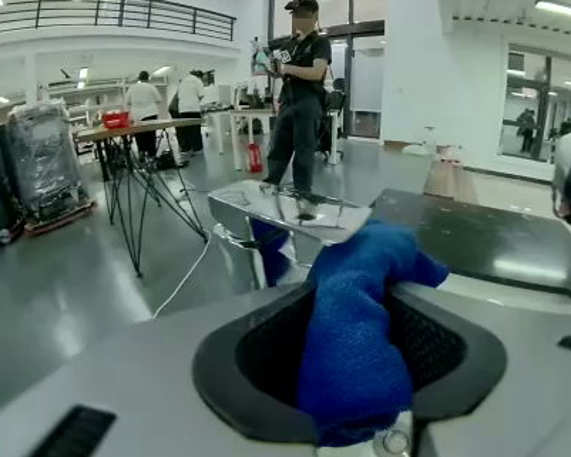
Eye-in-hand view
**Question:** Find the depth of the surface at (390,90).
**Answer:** ~3.10 meters

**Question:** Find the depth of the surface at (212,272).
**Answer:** ~1.17 meters

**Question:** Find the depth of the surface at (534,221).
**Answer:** ~0.31 meters

